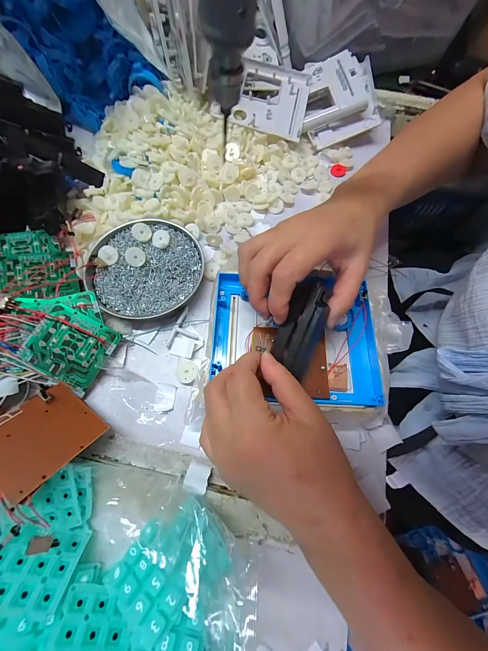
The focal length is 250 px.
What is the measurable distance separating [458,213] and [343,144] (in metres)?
0.611

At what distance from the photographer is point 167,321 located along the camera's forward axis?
29.3 cm

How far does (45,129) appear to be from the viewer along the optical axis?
0.315 meters

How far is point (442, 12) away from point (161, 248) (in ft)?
2.021

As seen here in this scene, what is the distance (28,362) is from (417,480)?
45.7 centimetres

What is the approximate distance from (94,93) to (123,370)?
43.7 centimetres

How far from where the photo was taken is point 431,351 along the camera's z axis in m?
0.313

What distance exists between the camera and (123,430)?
246mm

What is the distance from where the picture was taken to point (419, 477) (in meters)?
0.303

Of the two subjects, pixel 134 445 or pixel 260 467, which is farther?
pixel 134 445

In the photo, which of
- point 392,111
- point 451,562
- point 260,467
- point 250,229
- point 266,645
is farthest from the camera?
point 451,562

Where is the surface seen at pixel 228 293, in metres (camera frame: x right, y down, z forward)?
(-0.017, -0.035, 0.270)

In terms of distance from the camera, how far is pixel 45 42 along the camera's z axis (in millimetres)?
357

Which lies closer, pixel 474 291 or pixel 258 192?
pixel 474 291

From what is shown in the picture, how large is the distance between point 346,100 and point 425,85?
22.8 cm

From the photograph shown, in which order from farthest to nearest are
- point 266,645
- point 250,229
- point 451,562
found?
point 451,562 > point 250,229 > point 266,645

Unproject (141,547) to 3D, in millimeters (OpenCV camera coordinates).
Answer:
(-82, 177, 195)

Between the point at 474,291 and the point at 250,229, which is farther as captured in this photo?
the point at 250,229

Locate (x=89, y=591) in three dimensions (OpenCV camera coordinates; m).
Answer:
(-0.113, 0.195, 0.179)

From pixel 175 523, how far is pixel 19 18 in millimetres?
656

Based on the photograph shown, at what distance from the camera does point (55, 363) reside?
0.806ft

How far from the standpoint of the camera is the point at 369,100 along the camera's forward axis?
378 mm

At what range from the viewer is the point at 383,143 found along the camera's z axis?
0.422m
